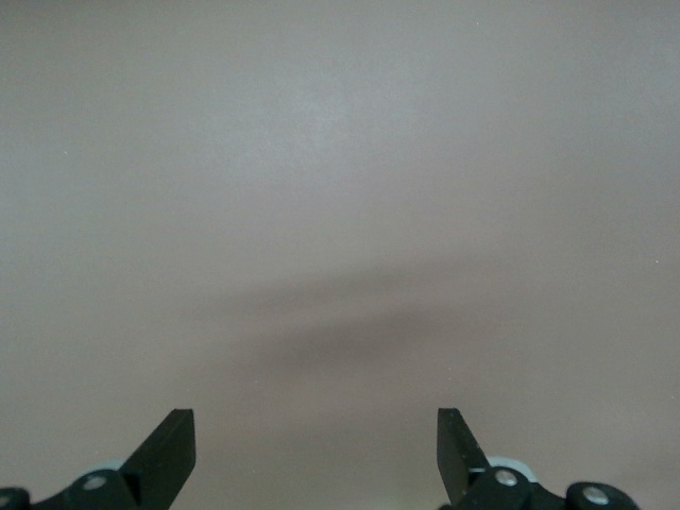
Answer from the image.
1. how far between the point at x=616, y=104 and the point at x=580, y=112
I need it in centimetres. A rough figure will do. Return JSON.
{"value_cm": 5}
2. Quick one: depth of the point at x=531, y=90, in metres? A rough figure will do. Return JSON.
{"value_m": 0.55}
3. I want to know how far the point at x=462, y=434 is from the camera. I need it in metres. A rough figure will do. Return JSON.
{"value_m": 0.13}
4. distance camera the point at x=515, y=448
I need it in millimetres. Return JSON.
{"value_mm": 648}
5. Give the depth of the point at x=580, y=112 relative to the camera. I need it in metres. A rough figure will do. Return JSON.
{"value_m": 0.55}
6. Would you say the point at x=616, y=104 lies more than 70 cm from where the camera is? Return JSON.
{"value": false}
